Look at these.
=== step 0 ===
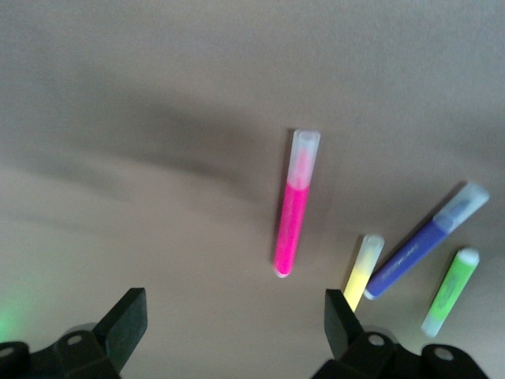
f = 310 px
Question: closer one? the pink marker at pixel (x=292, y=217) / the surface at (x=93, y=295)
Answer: the pink marker at pixel (x=292, y=217)

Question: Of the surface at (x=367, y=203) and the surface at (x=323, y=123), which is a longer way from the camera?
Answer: the surface at (x=367, y=203)

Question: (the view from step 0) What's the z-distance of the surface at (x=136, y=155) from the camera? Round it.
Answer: approx. 20 centimeters

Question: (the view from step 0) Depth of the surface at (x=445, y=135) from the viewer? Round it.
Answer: approx. 18 centimeters

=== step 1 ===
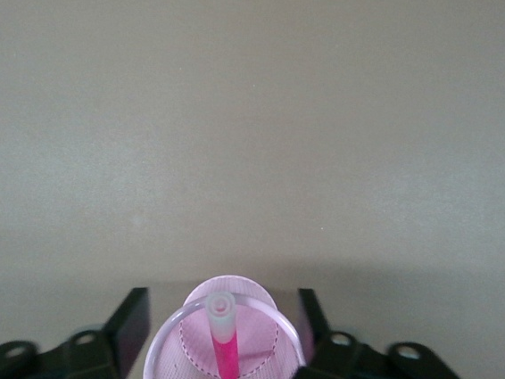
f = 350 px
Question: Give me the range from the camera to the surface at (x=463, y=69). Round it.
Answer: approx. 31 centimeters

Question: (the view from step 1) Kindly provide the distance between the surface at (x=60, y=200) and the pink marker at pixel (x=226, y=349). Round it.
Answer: approx. 18 centimeters

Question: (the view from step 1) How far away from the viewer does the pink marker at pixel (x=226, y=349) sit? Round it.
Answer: approx. 21 centimeters

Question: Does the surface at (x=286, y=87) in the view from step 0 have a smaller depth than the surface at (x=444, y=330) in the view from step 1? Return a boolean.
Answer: true

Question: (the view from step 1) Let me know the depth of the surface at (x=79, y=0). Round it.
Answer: approx. 30 centimeters

